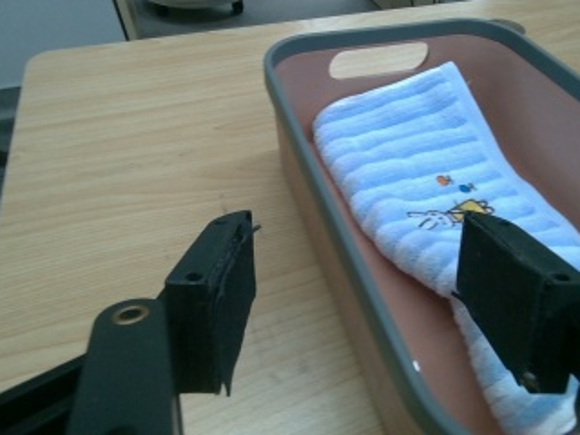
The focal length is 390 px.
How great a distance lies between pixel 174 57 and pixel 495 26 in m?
0.31

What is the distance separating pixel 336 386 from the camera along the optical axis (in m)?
0.21

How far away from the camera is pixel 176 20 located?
1728 millimetres

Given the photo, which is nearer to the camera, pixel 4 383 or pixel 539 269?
pixel 539 269

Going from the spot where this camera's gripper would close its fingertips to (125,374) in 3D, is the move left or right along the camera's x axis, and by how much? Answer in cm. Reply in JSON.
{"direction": "left", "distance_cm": 3.9}

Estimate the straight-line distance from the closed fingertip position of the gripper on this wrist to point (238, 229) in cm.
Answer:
3.7

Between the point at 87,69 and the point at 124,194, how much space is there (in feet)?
0.63

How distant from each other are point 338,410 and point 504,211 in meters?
0.16

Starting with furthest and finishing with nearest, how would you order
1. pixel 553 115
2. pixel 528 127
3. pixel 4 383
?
pixel 528 127 > pixel 553 115 > pixel 4 383

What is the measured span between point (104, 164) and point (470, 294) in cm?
30.4

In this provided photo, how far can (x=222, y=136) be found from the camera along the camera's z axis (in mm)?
341

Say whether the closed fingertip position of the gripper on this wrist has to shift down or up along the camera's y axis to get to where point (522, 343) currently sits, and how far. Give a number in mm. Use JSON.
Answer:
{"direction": "down", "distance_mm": 17}

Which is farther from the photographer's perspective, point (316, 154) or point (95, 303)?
point (316, 154)

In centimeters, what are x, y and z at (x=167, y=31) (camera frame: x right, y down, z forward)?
(-50.4, -77.2, 166.3)

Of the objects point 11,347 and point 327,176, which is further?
point 327,176

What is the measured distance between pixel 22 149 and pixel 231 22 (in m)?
1.60

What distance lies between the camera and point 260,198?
0.29m

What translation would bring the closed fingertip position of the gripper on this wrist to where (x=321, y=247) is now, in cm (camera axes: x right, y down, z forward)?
(0.1, 1.0, 11.1)

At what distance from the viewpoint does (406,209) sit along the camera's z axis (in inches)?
9.77

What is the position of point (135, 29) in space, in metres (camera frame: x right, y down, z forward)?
(-0.500, -0.610, 1.308)

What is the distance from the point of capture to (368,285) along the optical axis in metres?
0.14

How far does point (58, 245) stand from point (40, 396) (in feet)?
0.78

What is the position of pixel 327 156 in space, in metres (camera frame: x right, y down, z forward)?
(0.028, -0.045, 0.293)

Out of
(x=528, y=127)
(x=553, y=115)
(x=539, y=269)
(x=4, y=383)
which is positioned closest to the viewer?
(x=539, y=269)

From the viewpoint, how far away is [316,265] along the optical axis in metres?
0.26

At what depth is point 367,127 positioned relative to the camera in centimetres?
30.0

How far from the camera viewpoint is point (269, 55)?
254 mm
